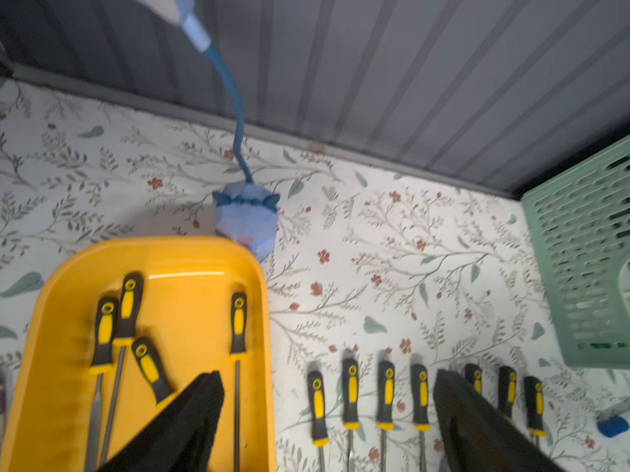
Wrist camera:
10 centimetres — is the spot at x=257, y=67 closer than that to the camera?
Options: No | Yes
No
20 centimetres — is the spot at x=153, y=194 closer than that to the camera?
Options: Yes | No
No
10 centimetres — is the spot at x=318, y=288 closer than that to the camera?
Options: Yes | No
No
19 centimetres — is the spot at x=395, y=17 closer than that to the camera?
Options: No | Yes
No
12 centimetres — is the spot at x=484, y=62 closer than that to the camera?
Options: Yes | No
No
